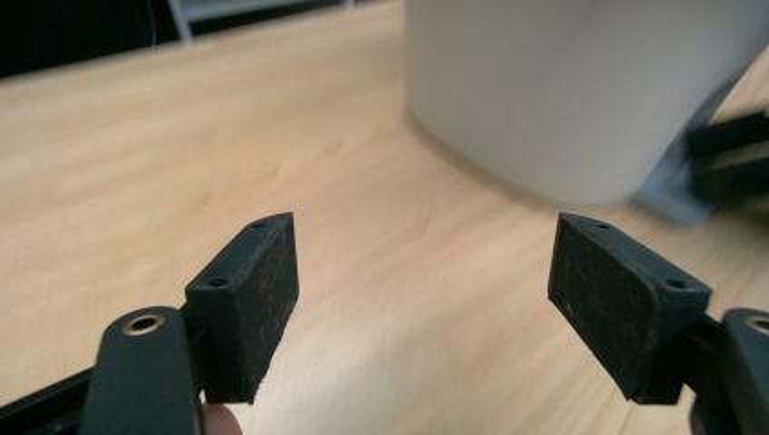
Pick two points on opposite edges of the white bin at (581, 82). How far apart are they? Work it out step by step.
Physical size ≈ 16.8 cm
Opposite edges: (407, 102), (706, 102)
Size in pixels = 706 - 407 = 299 px
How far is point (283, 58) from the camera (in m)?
0.362
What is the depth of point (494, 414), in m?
0.149
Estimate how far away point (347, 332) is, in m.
0.173
